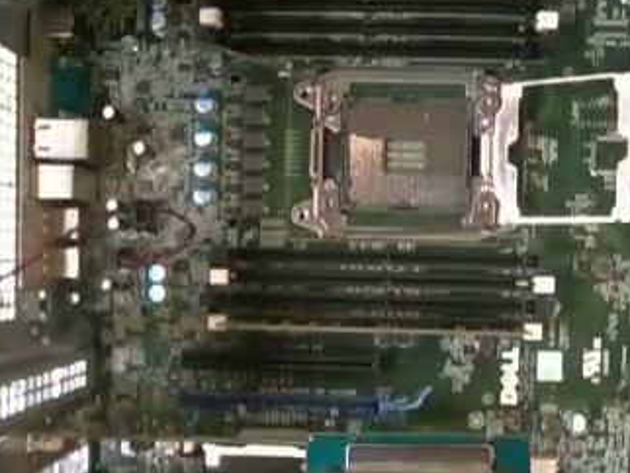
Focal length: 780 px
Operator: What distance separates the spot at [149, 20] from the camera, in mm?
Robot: 368 mm
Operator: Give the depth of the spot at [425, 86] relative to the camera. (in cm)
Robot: 35.7 cm
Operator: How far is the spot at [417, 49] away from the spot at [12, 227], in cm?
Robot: 19.2 cm
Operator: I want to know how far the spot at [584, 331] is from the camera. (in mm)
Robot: 348 mm
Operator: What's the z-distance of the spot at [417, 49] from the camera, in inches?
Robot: 14.0 in
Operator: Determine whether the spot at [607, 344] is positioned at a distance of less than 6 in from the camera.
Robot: no
